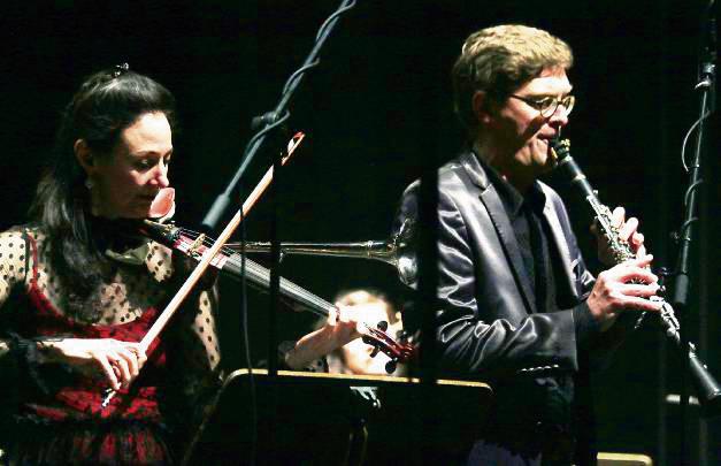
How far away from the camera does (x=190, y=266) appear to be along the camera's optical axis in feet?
17.7

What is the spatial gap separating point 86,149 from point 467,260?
1048mm

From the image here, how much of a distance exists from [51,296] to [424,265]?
66.9 inches

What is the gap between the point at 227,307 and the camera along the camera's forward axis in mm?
7539

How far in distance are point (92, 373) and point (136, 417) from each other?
396 mm

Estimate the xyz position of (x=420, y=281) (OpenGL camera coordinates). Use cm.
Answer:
(11, -9, -364)

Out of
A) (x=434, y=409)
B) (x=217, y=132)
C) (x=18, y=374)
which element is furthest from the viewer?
(x=217, y=132)

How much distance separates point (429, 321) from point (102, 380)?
1.62 metres

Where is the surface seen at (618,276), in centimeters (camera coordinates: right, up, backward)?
(61, -10, -485)

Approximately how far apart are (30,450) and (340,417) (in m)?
1.06

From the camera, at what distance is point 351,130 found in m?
7.52

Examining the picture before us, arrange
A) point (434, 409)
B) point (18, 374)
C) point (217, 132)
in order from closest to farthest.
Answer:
point (434, 409)
point (18, 374)
point (217, 132)

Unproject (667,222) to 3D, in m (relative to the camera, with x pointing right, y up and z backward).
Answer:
(1.15, 0.04, -7.73)

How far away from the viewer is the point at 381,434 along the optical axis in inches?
170

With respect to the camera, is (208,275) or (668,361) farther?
(668,361)

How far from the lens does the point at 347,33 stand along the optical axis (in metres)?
7.41

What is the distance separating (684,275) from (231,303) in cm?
281

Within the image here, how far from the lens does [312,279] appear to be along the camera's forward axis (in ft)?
24.7

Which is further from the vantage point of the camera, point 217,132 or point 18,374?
point 217,132

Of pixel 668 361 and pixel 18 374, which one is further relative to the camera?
pixel 668 361

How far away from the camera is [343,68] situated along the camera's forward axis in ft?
24.5

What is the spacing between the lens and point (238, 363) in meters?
7.53

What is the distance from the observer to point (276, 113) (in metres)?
3.93
